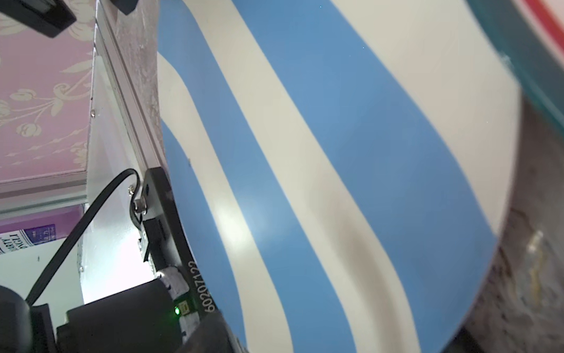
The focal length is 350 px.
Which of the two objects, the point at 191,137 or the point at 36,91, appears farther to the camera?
the point at 36,91

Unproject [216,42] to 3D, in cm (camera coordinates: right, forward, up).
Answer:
(-2.9, 16.0, 5.7)

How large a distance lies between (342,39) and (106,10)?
343 millimetres

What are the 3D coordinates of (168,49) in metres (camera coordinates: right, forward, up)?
(-0.061, 0.198, 0.066)

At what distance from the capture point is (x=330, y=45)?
0.330 ft

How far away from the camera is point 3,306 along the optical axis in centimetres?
19.6

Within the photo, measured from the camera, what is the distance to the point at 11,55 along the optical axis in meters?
0.392

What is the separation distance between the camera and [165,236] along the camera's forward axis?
0.267m

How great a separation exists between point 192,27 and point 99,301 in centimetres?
15.3

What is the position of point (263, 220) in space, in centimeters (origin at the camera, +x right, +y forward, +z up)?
(-0.7, 15.2, -1.6)

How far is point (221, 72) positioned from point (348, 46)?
8.0cm

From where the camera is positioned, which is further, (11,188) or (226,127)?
(11,188)

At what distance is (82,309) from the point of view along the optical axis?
218mm

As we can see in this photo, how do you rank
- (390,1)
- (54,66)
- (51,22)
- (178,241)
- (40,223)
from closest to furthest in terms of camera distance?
(390,1) < (51,22) < (178,241) < (54,66) < (40,223)

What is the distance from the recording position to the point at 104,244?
1.668 feet

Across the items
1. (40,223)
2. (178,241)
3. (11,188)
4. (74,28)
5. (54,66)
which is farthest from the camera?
(40,223)

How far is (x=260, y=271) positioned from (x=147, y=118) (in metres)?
0.180

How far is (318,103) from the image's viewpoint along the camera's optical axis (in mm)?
111

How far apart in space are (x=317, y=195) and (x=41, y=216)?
22.23 inches

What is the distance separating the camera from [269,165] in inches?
5.58

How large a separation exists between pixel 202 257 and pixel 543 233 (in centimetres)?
16.2

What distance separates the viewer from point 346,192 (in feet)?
0.354

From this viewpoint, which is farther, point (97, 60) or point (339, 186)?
point (97, 60)
